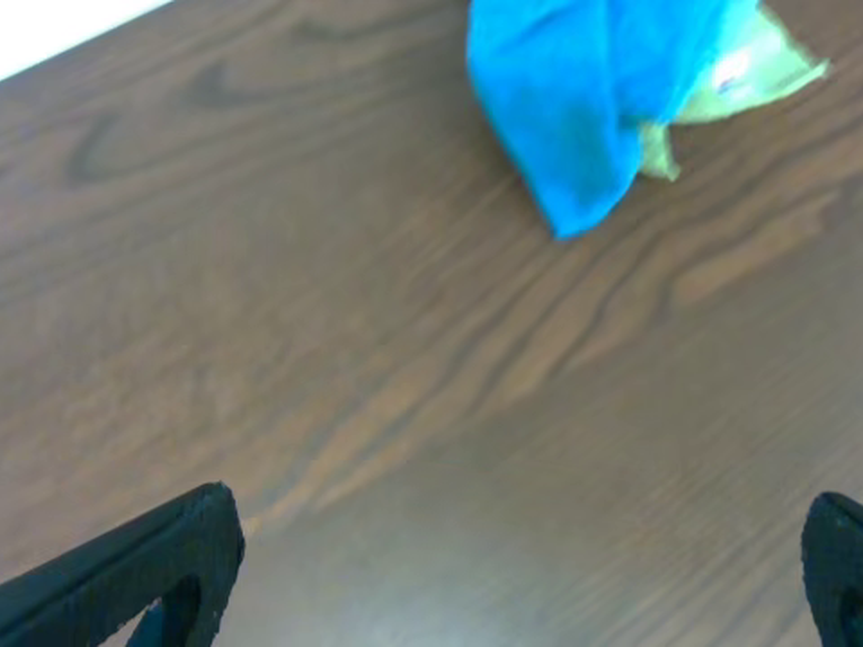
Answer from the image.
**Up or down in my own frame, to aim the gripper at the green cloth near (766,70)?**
Up

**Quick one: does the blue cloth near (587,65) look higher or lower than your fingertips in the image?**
Higher

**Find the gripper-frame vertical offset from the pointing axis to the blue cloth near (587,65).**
0.067 m up

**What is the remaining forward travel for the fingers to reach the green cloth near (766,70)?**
Roughly 0.309 m

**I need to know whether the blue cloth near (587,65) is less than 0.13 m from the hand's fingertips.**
No

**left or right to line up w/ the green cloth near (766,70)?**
Right

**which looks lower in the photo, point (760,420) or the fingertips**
The fingertips

